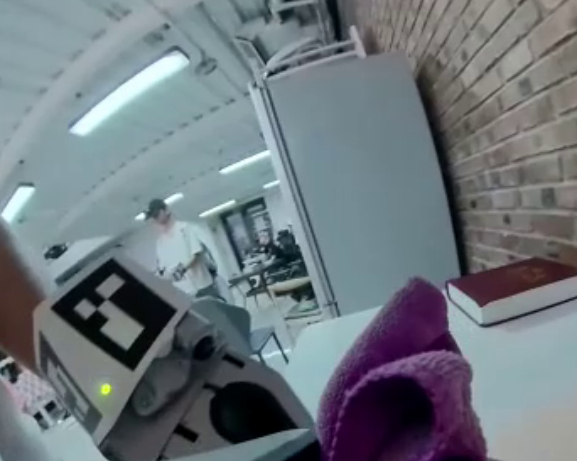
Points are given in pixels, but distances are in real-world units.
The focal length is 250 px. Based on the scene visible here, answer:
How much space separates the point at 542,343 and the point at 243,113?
14.158 ft

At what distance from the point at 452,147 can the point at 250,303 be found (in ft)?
12.28

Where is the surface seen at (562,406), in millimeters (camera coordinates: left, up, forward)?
(-267, -154, 118)

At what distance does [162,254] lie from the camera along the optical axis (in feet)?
7.94

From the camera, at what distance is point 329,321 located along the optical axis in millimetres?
594

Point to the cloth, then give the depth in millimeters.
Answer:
(388, 434), 62 millimeters

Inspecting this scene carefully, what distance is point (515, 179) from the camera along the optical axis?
50.0 centimetres

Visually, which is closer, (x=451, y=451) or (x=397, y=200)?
(x=451, y=451)

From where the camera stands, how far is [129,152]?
12.592 feet

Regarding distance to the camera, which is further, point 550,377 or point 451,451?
point 550,377

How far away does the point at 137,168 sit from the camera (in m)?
4.34

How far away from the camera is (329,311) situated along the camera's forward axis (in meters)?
0.93

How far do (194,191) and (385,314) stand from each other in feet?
17.94

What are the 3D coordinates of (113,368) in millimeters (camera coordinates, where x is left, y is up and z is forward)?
(97, -66, 112)

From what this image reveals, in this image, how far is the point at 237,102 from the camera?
11.770 feet

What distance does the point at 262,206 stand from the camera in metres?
4.84

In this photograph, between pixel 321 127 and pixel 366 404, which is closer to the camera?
pixel 366 404

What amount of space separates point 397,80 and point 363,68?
0.13 meters
